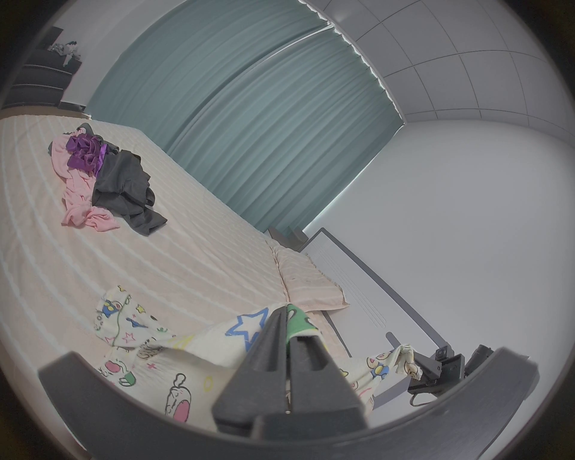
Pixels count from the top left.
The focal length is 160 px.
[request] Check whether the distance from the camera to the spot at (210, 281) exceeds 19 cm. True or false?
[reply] True.
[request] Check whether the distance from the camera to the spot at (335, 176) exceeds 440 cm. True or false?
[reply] False.
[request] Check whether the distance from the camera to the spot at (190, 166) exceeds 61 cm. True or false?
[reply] True.
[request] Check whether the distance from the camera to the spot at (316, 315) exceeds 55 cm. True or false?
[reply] True.
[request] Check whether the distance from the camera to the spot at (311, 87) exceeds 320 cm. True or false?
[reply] False.
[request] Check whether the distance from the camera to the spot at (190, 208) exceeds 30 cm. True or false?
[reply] True.
